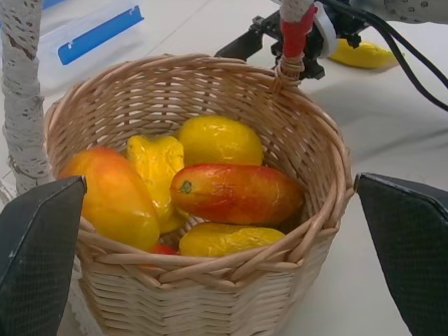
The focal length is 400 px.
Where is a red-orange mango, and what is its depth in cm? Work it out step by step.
Location: (237, 193)
Edge pixels: (235, 223), (239, 164)
Span in the image = √((239 − 235)² + (223 − 164)²) = 59 px
Physical span ≈ 3.9 cm
Depth = focal length × physical span ÷ span in the image = 400 × 3.9 ÷ 59 = 26.4 cm
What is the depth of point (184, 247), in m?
0.258
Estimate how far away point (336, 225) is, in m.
0.206
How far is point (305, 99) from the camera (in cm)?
27.4
